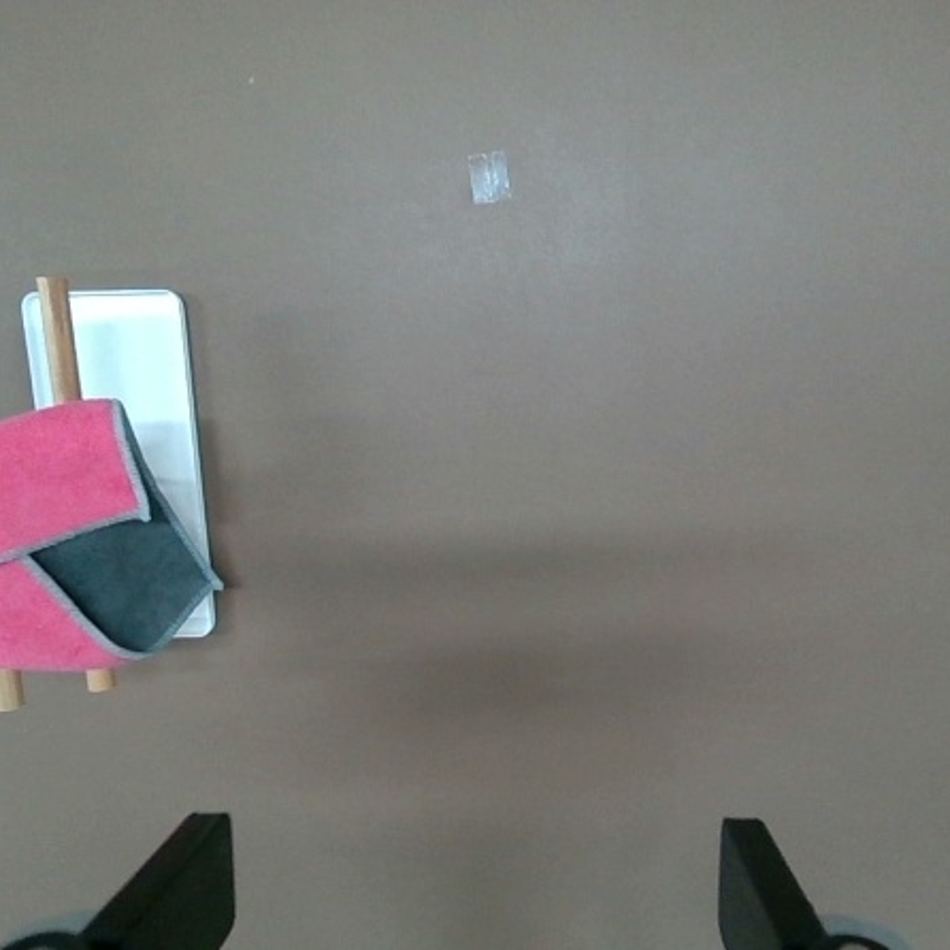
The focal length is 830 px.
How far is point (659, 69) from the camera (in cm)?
51.4
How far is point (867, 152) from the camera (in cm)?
52.2
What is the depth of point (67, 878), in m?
0.632
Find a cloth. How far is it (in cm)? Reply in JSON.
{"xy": [64, 548], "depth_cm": 46.2}
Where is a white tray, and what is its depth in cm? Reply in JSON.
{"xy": [130, 331], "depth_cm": 54.8}
